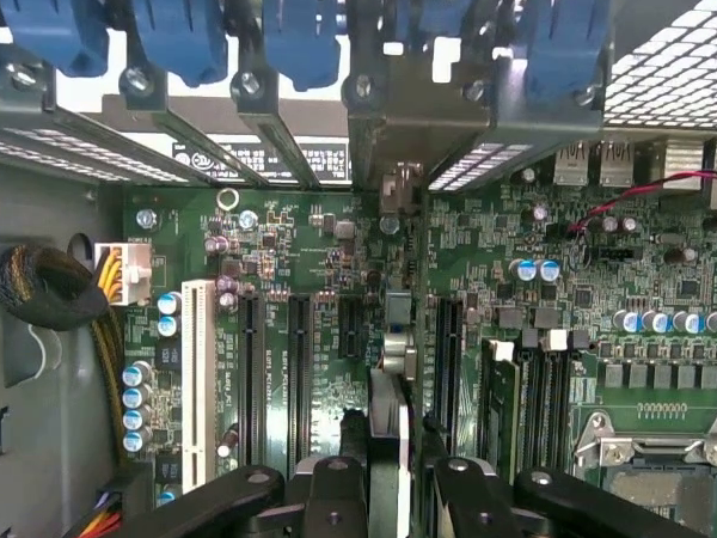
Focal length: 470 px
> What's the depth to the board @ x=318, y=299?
8 inches.
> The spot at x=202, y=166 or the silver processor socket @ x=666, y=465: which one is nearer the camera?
The spot at x=202, y=166.
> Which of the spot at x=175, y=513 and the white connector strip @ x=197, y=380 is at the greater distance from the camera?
The white connector strip @ x=197, y=380.
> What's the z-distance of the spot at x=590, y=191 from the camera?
8 inches.
